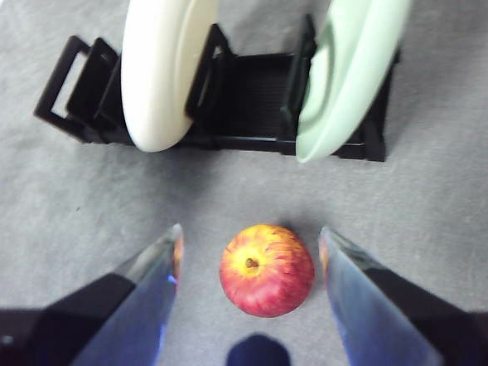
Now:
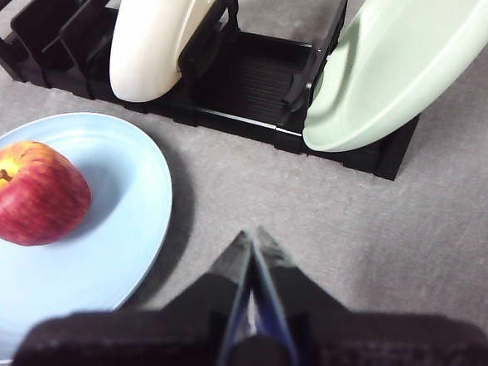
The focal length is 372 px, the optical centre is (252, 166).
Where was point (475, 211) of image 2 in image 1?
[460, 174]
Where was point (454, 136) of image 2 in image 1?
[437, 106]
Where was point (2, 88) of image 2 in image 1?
[76, 152]
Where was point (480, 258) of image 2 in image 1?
[466, 217]
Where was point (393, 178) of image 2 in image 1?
[383, 160]
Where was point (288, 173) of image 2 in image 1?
[296, 174]
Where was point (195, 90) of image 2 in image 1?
[207, 124]
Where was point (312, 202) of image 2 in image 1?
[318, 195]
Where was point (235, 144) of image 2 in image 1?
[250, 158]
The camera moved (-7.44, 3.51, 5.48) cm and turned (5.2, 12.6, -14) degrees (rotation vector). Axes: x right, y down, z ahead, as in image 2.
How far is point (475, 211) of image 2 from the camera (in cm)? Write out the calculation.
Match in image 1: (460, 174)
Lens distortion: small
With the camera's turn undone = (460, 174) rotated by (-5.2, -12.6, 14) degrees = (354, 242)
Disparity in x = 354 - 475 = -121 px
Pixels from centre = 354 - 252 = 102 px
Depth = (focal length * move right - pixels from centre * move ahead) / disparity = (372 * (-7.44) - 102 * 5.48) / (-121) = (-2767.68 - 558.96) / (-121) = -3326.64 / (-121) = 27.5 cm
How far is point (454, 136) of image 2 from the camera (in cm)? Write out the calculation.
Match in image 1: (437, 106)
Lens distortion: small
With the camera's turn undone = (437, 106) rotated by (-5.2, -12.6, 14) degrees = (348, 176)
Disparity in x = 348 - 454 = -106 px
Pixels from centre = 348 - 252 = 96 px
Depth = (focal length * move right - pixels from centre * move ahead) / disparity = (372 * (-7.44) - 96 * 5.48) / (-106) = (-2767.68 - 526.08) / (-106) = -3293.76 / (-106) = 31.1 cm
